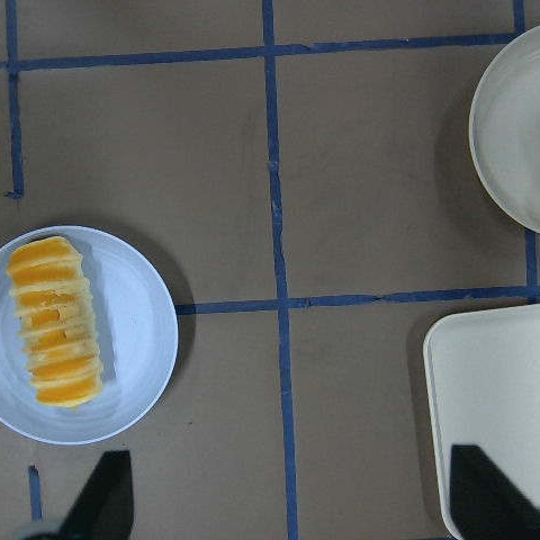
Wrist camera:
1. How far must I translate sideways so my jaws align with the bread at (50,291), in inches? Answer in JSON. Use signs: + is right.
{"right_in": -7.3}
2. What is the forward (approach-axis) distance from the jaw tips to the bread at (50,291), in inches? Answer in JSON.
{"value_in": 11.7}
